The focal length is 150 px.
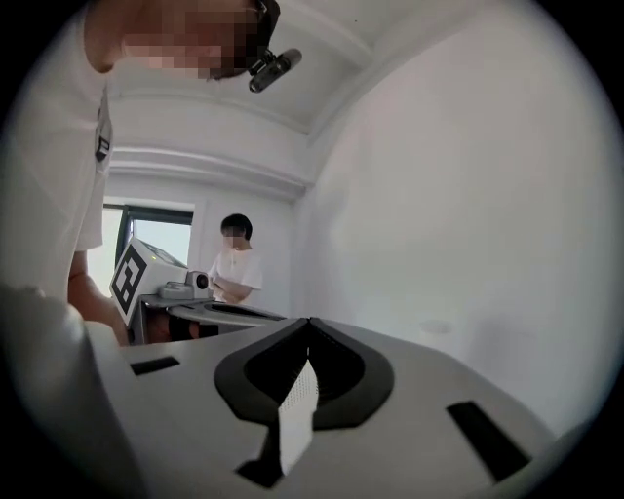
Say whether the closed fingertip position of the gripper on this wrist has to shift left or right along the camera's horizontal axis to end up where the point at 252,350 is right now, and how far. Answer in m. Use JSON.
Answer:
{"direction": "left", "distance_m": 0.020}

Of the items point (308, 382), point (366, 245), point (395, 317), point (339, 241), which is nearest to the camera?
point (308, 382)

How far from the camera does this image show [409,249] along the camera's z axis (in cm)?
57.3

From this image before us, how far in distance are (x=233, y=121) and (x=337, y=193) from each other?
62.49 inches

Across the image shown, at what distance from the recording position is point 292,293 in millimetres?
1582

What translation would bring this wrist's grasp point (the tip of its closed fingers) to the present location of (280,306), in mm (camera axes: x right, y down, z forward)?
(-353, 595, 1465)

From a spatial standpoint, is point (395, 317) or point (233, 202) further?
point (233, 202)

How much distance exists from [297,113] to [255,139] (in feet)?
2.452

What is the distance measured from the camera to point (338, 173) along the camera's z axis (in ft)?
3.386

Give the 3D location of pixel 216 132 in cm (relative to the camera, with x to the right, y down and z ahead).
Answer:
(-105.1, -128.6, 120.1)

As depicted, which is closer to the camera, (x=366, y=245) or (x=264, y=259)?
(x=366, y=245)

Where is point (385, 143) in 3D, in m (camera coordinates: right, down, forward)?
(0.411, -0.591, 0.677)

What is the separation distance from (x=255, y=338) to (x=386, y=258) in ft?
2.361

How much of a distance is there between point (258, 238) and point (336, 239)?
889 mm

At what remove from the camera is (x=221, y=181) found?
121.8 cm

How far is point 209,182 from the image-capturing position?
1.215 m

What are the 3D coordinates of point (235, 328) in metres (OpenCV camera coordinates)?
(-0.060, 0.063, 0.099)

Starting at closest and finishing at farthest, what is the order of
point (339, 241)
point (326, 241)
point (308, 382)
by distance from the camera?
point (308, 382)
point (339, 241)
point (326, 241)

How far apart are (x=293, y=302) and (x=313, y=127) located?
2175 millimetres

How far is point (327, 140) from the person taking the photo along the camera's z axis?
1238mm

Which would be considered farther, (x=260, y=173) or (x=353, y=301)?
(x=260, y=173)

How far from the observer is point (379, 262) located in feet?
2.307

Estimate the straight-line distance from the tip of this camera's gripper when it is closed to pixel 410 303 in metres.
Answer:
0.639

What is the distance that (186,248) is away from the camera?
132.1 cm

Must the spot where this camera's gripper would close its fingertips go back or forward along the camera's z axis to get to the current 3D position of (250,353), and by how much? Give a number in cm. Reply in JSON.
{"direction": "back", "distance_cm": 5.3}

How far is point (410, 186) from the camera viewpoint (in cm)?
57.0

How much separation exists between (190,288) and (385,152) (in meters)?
0.962
